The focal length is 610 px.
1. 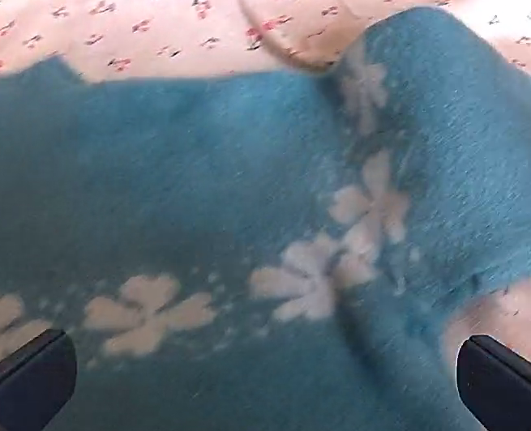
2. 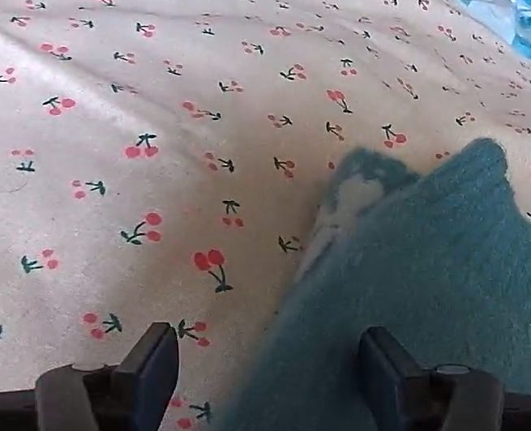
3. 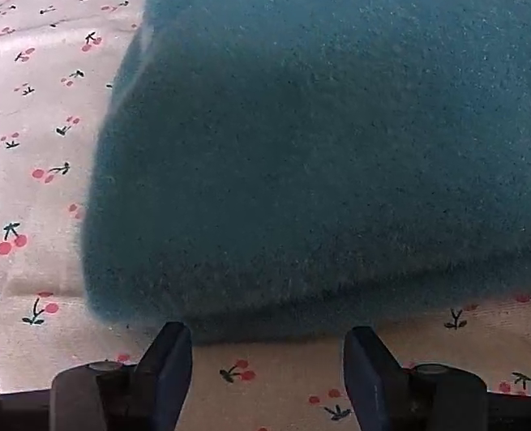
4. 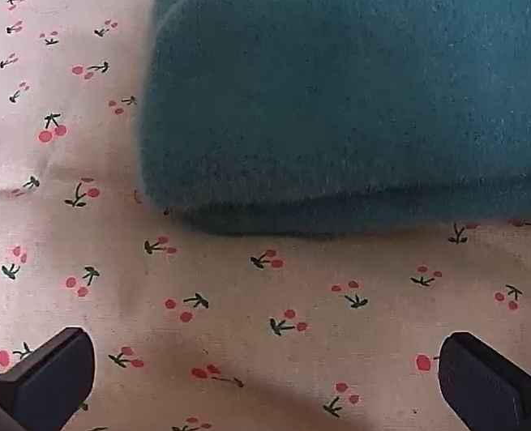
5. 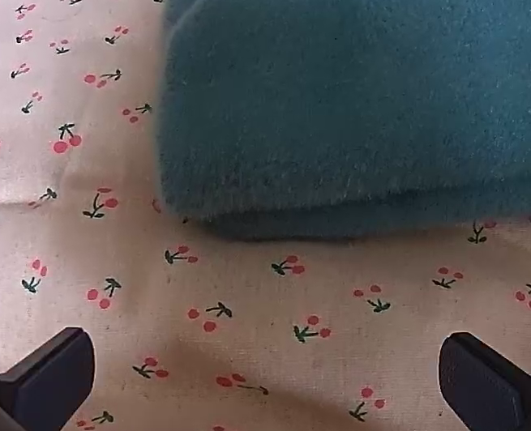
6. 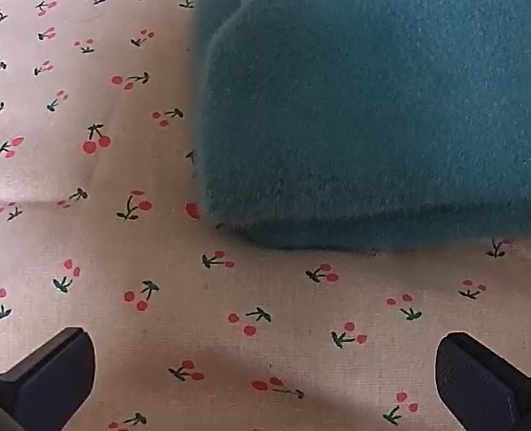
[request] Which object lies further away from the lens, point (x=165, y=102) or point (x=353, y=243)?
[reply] point (x=165, y=102)
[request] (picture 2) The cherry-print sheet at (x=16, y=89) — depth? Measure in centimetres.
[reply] 25.7
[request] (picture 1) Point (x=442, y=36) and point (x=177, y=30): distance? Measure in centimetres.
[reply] 19.8
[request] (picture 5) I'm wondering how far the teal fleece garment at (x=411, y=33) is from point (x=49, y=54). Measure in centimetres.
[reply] 19.0
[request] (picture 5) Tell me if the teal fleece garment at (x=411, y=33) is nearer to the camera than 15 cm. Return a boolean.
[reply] false
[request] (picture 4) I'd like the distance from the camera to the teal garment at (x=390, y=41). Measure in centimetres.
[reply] 21.8
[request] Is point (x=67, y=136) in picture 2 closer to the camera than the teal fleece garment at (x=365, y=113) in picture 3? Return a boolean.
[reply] false
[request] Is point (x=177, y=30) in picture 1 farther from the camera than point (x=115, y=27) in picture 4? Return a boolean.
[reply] true
